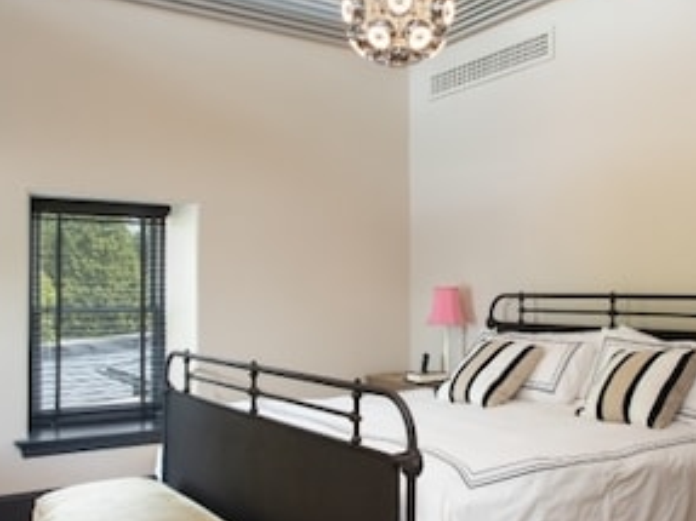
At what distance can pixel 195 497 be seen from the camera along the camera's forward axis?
316 centimetres

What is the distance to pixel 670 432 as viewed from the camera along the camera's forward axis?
2.68m

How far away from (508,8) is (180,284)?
104 inches

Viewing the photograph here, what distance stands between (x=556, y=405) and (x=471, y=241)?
69.2 inches

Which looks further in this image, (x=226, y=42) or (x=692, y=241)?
(x=226, y=42)

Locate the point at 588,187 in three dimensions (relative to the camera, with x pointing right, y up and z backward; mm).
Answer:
(1338, 399, -4030)

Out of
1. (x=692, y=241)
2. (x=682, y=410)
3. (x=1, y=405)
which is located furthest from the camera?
(x=1, y=405)

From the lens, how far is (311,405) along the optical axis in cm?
251

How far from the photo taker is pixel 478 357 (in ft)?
12.2

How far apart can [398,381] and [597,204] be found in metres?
1.69

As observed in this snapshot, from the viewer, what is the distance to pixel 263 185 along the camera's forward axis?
191 inches

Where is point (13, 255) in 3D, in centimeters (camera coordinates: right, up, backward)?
(-174, 2, -413)

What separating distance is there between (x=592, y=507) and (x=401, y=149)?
3.58 m

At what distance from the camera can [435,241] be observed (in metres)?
5.20

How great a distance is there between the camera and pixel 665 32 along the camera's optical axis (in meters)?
3.63

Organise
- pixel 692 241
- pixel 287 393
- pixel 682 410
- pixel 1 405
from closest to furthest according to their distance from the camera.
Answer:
pixel 682 410, pixel 692 241, pixel 1 405, pixel 287 393

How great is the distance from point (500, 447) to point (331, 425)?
28.1 inches

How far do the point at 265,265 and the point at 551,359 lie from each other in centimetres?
204

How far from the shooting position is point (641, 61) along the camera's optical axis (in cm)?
376

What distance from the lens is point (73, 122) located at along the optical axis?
430 centimetres

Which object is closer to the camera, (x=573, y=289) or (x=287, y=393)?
(x=573, y=289)

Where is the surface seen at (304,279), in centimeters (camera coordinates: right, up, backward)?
(-27, -14, -499)

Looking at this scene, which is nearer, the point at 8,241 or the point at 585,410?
the point at 585,410
